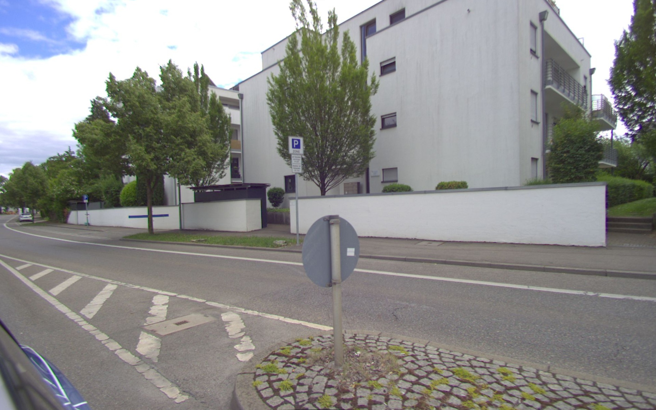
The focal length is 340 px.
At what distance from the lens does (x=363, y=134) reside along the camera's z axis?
48.3 feet

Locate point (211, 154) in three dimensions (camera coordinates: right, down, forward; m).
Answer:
(-5.88, -2.50, 17.97)

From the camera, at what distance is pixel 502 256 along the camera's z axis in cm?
796

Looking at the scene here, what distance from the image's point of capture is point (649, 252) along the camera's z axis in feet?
24.5

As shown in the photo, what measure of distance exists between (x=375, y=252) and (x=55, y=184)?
51.3 m

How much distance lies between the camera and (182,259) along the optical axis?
396 inches

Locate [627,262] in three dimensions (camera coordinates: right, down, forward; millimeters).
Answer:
(5933, 1111, 6646)

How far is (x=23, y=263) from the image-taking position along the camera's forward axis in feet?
33.6

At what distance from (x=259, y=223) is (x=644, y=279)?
598 inches

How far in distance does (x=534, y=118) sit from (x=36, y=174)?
58217mm

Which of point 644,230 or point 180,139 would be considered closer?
point 644,230

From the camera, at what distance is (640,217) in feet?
35.7

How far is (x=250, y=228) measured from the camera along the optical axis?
701 inches

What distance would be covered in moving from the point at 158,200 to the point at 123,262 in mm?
21614

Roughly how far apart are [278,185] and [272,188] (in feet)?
4.97

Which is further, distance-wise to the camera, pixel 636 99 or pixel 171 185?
pixel 171 185

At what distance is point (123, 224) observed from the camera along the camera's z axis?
2850 cm

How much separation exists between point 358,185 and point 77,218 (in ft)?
114

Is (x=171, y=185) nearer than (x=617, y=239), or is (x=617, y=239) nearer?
(x=617, y=239)

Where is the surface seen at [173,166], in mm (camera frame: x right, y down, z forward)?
(-7474, -1813, 16999)

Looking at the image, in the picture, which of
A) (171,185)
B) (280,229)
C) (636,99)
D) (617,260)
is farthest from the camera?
(171,185)

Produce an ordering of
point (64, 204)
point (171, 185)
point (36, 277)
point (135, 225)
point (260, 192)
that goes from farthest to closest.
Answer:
point (64, 204) → point (171, 185) → point (135, 225) → point (260, 192) → point (36, 277)

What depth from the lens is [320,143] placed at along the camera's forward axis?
13.7 metres
